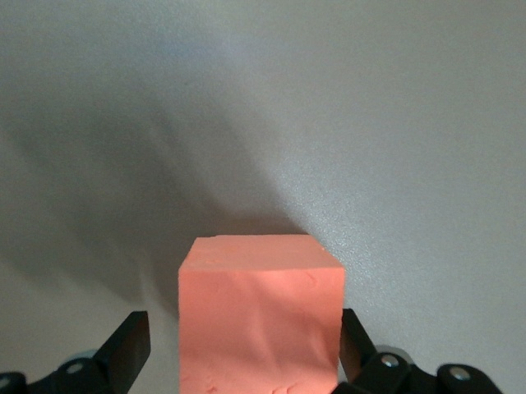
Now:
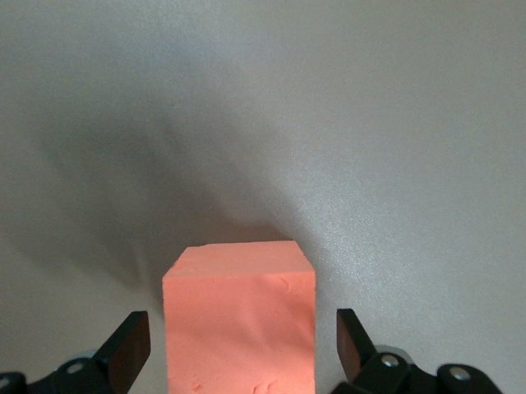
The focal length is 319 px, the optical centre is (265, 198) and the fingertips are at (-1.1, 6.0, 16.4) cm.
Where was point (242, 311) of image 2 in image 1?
[264, 308]
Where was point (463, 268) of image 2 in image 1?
[478, 271]
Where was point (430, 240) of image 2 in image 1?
[446, 241]
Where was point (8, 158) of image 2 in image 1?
out of view
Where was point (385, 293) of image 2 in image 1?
[398, 294]
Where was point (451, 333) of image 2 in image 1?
[461, 337]
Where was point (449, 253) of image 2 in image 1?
[464, 255]
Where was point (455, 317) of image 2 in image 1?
[467, 320]
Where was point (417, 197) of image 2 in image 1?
[436, 196]
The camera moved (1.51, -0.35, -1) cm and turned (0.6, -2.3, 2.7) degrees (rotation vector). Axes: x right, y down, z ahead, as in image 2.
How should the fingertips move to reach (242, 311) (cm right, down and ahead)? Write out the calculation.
Same point in image 1: (264, 308)
Lens distortion: small
With the camera's turn undone = (264, 308) rotated by (-0.6, 2.3, -2.7) degrees = (282, 311)
Parallax in x = 282 - 242 = 40 px
Pixels from centre = 282 - 265 = 17 px
Depth = (focal length * move right - pixels from centre * move ahead) / parallax = (319 * 1.51 - 17 * (-1)) / 40 = (481.69 - (-17)) / 40 = 498.69 / 40 = 12.5 cm
Right of the camera = (x - centre x) * depth / focal length = (242 - 265) * 12.5 / 319 = -0.9 cm
Down from the camera = (y - centre y) * depth / focal length = (311 - 198) * 12.5 / 319 = 4.4 cm
Offset = (right, down, depth) - fingertips = (-0.9, 4.4, 12.5) - (-1.1, 6.0, 16.4) = (0.2, -1.6, -3.9) cm
Between the fingers? no
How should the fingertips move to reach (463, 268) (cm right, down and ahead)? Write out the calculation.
Same point in image 1: (478, 271)
Lens distortion: small
With the camera's turn undone = (478, 271) rotated by (-0.6, 2.3, -2.7) degrees = (501, 266)
Parallax in x = 501 - 463 = 38 px
Pixels from centre = 501 - 265 = 236 px
Depth = (focal length * move right - pixels from centre * move ahead) / parallax = (319 * 1.51 - 236 * (-1)) / 38 = (481.69 - (-236)) / 38 = 717.69 / 38 = 18.9 cm
Right of the camera ≈ 11.9 cm
Down from the camera ≈ 4.2 cm
Offset = (right, down, depth) - fingertips = (11.9, 4.2, 18.9) - (-1.1, 6.0, 16.4) = (13.0, -1.8, 2.5) cm
Between the fingers? no
